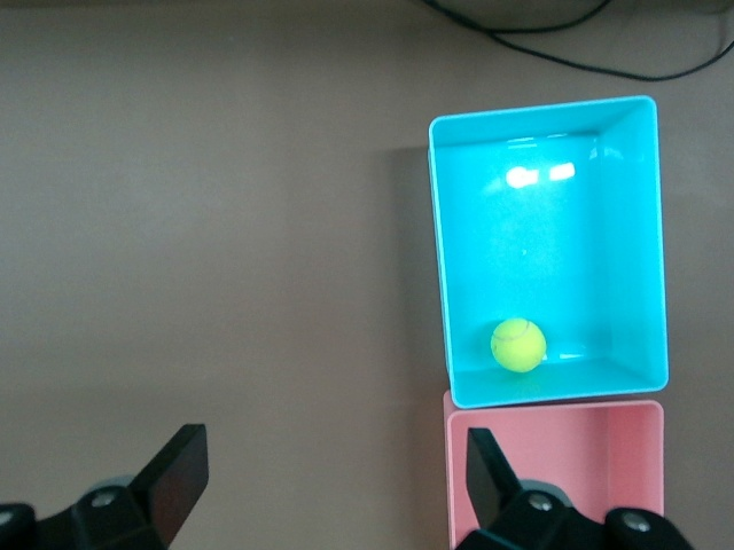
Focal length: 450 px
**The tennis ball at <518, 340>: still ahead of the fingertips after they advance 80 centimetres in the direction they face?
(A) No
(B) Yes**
A

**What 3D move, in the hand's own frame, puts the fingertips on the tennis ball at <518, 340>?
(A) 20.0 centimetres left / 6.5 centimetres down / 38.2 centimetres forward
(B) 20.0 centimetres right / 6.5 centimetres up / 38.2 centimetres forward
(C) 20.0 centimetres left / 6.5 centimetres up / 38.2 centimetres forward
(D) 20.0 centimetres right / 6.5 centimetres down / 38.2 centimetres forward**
D

